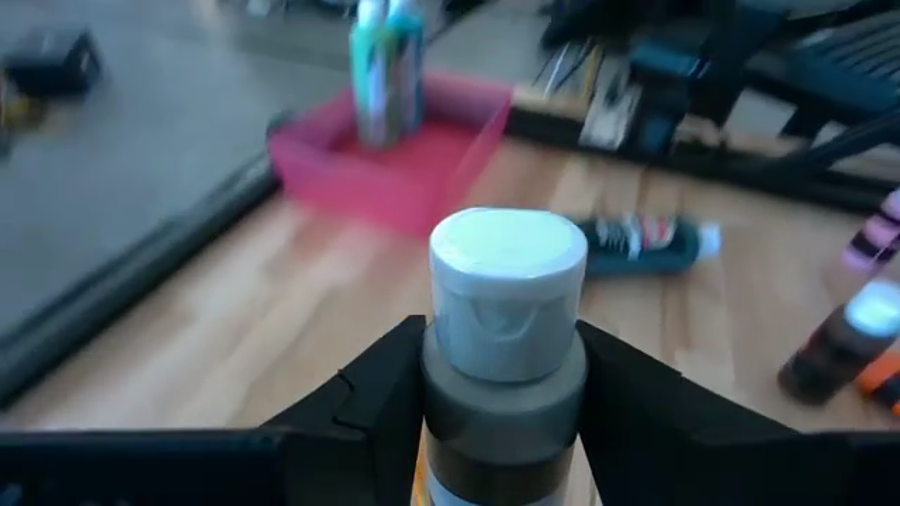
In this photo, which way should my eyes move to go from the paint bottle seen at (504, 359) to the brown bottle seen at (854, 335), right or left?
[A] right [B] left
[A]
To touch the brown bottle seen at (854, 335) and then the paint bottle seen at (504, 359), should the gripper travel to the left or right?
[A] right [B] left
[B]
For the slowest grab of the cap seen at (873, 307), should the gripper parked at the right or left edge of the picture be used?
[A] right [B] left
[B]
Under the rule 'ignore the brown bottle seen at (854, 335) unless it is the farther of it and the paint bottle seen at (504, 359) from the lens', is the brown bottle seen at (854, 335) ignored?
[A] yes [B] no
[B]
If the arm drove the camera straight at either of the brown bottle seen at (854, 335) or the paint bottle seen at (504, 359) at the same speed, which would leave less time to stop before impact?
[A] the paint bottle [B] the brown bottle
[A]
